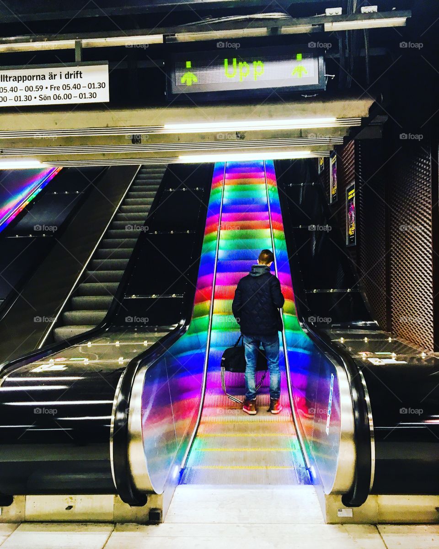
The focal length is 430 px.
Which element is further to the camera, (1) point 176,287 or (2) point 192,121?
(1) point 176,287

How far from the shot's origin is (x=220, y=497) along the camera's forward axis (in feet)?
10.1

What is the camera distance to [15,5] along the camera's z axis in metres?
4.12

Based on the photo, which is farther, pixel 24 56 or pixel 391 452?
pixel 24 56

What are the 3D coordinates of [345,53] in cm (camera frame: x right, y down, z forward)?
(129, -227, 445)

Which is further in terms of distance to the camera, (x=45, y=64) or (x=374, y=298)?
(x=374, y=298)

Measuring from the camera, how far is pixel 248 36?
12.2ft

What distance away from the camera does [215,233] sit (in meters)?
8.32

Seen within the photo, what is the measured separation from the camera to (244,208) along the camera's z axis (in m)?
9.02

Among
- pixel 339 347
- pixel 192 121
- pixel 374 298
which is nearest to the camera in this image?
pixel 339 347

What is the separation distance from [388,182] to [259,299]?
2.35 meters

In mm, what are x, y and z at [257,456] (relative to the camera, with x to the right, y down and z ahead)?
(344, 1638, 3904)

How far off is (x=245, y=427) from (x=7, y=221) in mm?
5665

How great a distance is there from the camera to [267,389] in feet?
18.3

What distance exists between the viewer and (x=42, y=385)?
2.84 m

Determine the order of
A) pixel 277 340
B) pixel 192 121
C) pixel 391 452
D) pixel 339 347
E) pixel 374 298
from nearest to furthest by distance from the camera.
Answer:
pixel 391 452 → pixel 339 347 → pixel 192 121 → pixel 277 340 → pixel 374 298

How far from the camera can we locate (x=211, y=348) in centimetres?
616

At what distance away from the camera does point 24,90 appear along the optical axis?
3.73m

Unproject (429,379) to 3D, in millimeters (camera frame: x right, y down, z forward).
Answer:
(1333, 664, 2754)

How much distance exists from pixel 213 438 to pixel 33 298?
11.1 ft

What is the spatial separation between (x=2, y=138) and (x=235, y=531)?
158 inches

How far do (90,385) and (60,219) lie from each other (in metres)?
5.81

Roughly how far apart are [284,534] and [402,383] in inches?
46.4
